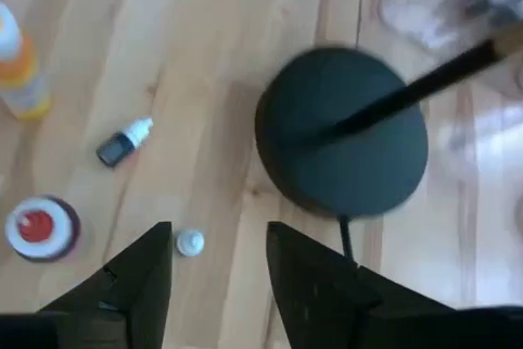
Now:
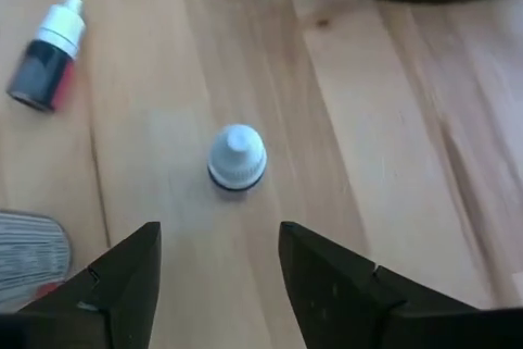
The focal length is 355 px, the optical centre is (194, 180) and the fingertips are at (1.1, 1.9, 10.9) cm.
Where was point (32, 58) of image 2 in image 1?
[117, 142]
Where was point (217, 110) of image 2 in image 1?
[189, 207]
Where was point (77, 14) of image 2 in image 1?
[147, 129]
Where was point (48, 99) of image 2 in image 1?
[114, 164]
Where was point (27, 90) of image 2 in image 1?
[108, 156]
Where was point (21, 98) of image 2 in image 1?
[102, 158]
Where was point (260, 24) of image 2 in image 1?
[228, 177]
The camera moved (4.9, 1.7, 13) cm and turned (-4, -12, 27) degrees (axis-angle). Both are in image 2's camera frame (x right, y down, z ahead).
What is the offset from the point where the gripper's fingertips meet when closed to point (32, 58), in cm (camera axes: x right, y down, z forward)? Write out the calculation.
In image 1: (117, 142)
Lens distortion: small
With the camera's turn undone = (117, 142) rotated by (4, 12, -27) degrees = (175, 140)
Disparity in x = 175 − 32 = 143 px
Pixels from centre = 175 − 194 = -19 px
Depth = (focal length × move right − pixels from centre × move ahead) ÷ disparity = (355 × 4.9 − (-19) × 13) ÷ 143 = (1739.5 − (-247)) ÷ 143 = 1986.5 ÷ 143 = 13.9 cm
Right of the camera = (x − centre x) × depth ÷ focal length = (32 − 194) × 13.9 ÷ 355 = -6.3 cm
Down from the camera = (y − centre y) × depth ÷ focal length = (58 − 180) × 13.9 ÷ 355 = -4.8 cm
Offset = (right, down, depth) − fingertips = (-6.3, -4.8, 13.9) − (1.1, 1.9, 10.9) = (-7.4, -6.7, 3.0) cm
Between the fingers? no
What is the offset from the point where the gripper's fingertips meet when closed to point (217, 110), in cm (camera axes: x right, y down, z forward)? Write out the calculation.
In image 1: (189, 207)
Lens distortion: small
With the camera's turn undone = (189, 207) rotated by (4, 12, -27) degrees = (269, 165)
Disparity in y = 165 − 110 = 55 px
Pixels from centre = 165 − 180 = -15 px
Depth = (focal length × move down − pixels from centre × move ahead) ÷ disparity = (355 × 1.7 − (-15) × 13) ÷ 55 = (603.5 − (-195)) ÷ 55 = 798.5 ÷ 55 = 14.5 cm
Right of the camera = (x − centre x) × depth ÷ focal length = (217 − 194) × 14.5 ÷ 355 = 0.9 cm
Down from the camera = (y − centre y) × depth ÷ focal length = (110 − 180) × 14.5 ÷ 355 = -2.9 cm
Offset = (right, down, depth) − fingertips = (0.9, -2.9, 14.5) − (1.1, 1.9, 10.9) = (-0.2, -4.8, 3.6) cm
Between the fingers? no
